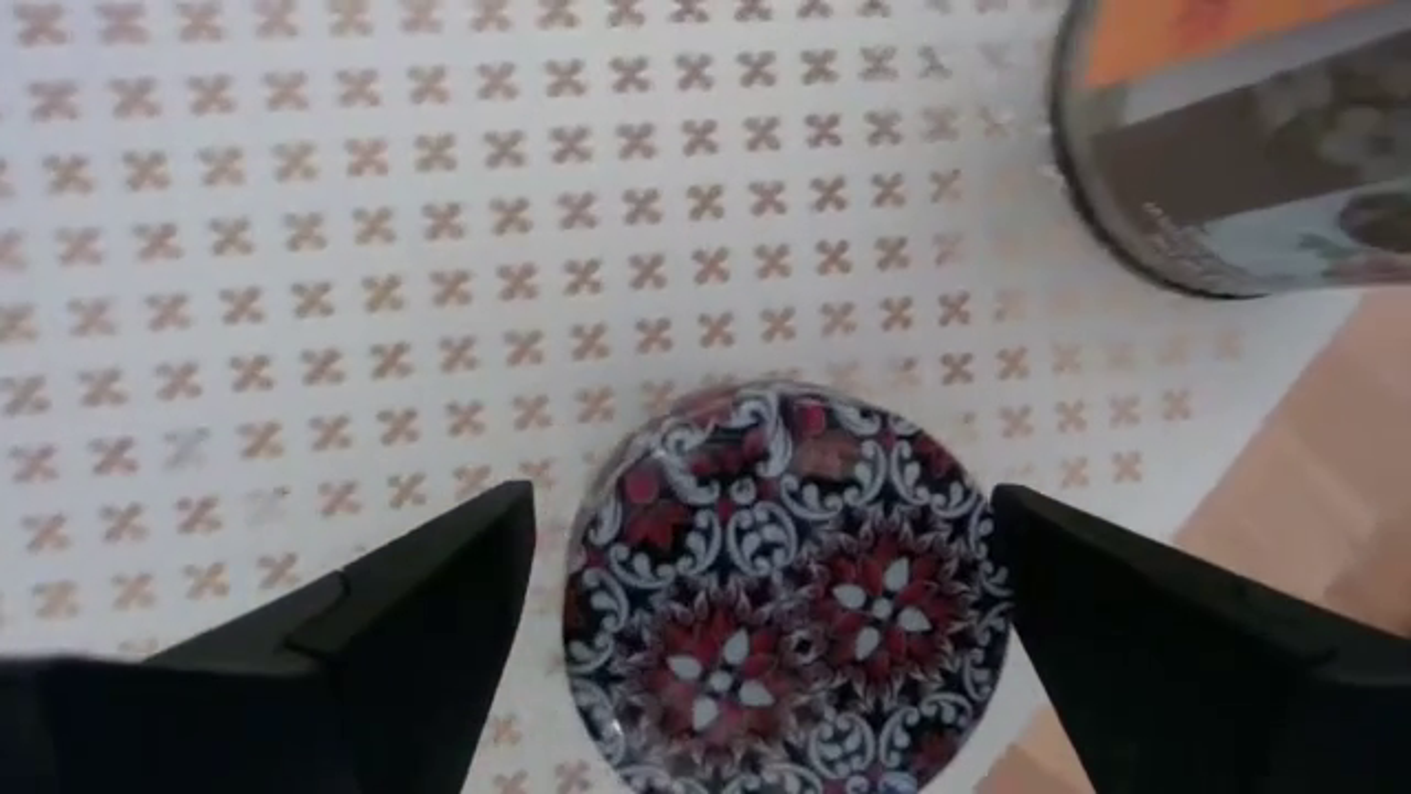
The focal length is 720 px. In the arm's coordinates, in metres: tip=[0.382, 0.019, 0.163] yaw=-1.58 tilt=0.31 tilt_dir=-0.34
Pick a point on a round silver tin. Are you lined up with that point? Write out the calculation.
Round silver tin: pixel (1235, 133)
Where the gripper would land: (771, 515)
Gap right in the image ~ 0.062 m
Gap up in the image ~ 0.056 m
Image right, in the arm's axes = (cos(yaw), sin(yaw)) = (cos(-1.58), sin(-1.58)) = (-0.009, -1.000)
Image up, in the arm's axes = (-sin(yaw), cos(yaw)) = (1.000, -0.009)
Move = gap right * image right + gap up * image up = 0.062 * (-0.009, -1.000) + 0.056 * (1.000, -0.009) = (0.055, -0.063) m
Goal = tip + move = (0.382, 0.019) + (0.055, -0.063) = (0.437, -0.044) m
Length of the move = sqrt(0.055**2 + (-0.063)**2) = 0.084 m
Lined up (within 0.02 m)? 0.084 >= 0.02, so no
